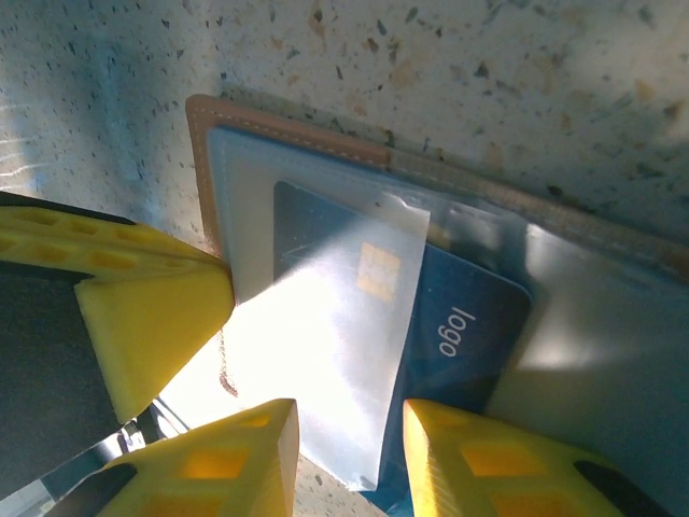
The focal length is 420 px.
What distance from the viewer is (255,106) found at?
96 mm

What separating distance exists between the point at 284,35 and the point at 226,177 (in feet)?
0.12

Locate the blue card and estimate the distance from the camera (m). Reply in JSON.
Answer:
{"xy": [475, 313], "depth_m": 0.073}

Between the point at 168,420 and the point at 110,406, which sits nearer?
the point at 110,406

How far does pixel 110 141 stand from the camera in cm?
15.3

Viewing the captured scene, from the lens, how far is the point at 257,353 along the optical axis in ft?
0.42

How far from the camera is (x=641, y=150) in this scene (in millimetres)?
53

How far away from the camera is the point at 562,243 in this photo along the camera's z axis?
61 mm

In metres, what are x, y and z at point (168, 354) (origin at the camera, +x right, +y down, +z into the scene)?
(-0.042, 0.022, 0.100)

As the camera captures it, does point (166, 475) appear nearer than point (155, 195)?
Yes

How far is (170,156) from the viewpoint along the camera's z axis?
0.425 feet

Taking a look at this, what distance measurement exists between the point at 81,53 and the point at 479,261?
149 millimetres

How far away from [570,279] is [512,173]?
1.8 cm

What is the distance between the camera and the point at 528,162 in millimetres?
62

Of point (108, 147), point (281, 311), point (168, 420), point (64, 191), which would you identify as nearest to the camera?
point (281, 311)

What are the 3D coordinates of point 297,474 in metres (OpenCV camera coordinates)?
(-0.019, 0.084, 0.167)

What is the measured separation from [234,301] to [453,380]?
0.214ft

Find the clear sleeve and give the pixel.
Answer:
[335,345]

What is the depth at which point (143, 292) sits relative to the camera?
0.09 m
